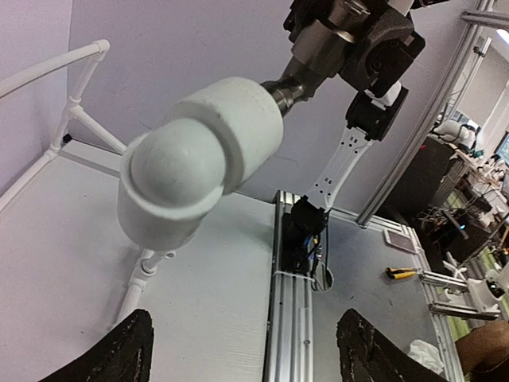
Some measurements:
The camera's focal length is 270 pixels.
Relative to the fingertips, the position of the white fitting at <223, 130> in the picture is higher.
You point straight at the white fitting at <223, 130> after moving 7 millimeters left and 68 millimeters up.
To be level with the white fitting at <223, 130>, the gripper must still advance 17 millimeters.
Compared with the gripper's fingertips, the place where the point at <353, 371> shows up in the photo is lower.
